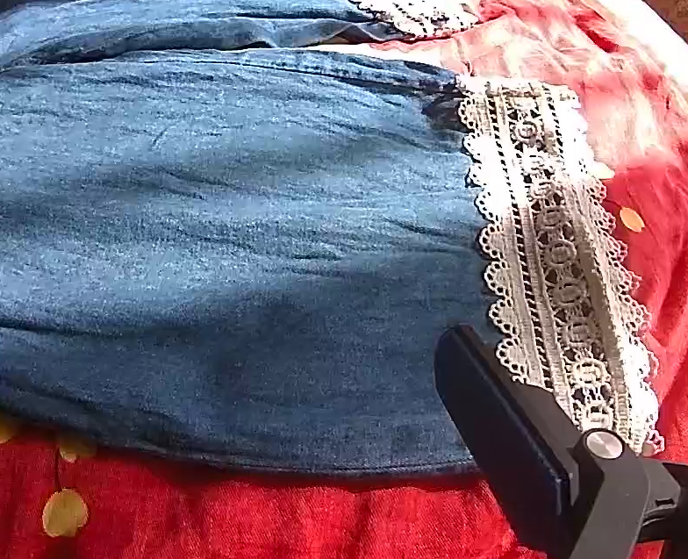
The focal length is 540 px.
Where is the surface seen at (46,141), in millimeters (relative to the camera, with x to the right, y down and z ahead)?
(-137, -62, 217)

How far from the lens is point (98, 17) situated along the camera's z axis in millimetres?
274

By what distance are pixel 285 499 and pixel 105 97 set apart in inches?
8.00

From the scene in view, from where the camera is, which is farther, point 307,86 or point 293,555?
point 307,86

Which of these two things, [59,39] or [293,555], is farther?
[59,39]

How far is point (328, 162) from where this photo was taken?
242 mm

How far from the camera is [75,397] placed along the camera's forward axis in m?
0.16

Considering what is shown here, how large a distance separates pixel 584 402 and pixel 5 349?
0.21 metres

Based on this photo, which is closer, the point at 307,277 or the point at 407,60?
the point at 307,277

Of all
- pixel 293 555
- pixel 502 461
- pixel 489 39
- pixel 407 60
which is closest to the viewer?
pixel 502 461

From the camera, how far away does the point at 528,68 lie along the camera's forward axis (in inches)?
12.12

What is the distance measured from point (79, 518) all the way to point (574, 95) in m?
0.30

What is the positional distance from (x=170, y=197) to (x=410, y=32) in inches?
8.27

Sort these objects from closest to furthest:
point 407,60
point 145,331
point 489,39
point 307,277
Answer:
point 145,331, point 307,277, point 407,60, point 489,39

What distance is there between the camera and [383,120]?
0.26 m

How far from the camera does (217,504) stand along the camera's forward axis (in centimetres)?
15.8

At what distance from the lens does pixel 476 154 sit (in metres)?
0.26

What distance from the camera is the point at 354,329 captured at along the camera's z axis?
0.647 ft

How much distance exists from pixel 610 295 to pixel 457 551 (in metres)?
0.11

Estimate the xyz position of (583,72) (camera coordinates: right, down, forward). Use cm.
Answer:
(16.5, -12.4, 31.3)

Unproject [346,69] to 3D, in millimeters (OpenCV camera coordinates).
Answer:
(4, -109, 269)

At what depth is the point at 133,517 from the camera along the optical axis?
0.498 feet

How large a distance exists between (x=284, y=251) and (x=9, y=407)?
120 mm
